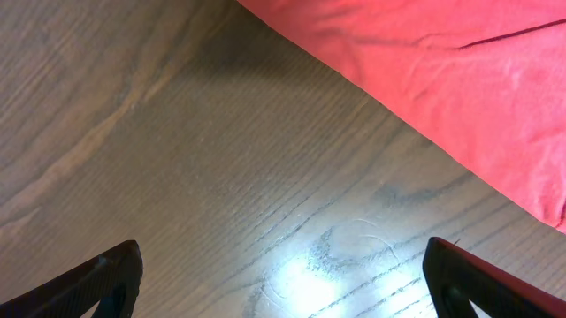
<question>How far ahead of your fingertips is the fabric at 458,61, counting only the way the gripper faces?</question>
<answer>150 millimetres ahead.</answer>
<question>How far across, left or right, is the fabric at 458,61 from the jaws?</question>
<answer>From here, 131 millimetres right.</answer>
